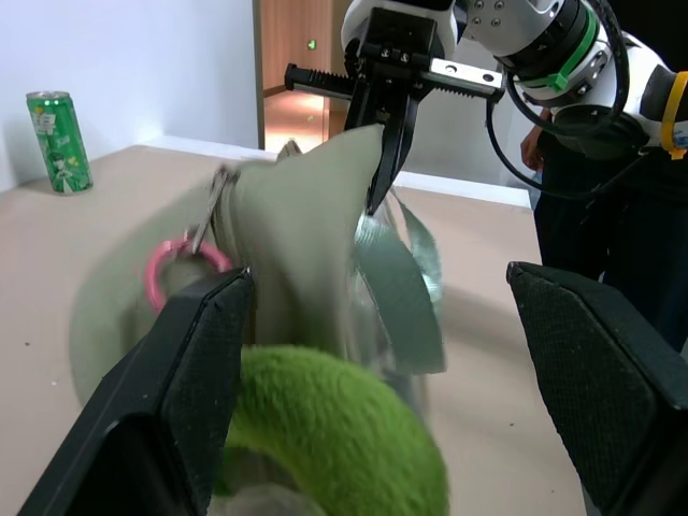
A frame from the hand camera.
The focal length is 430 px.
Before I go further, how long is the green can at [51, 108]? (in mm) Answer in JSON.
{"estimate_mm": 139}
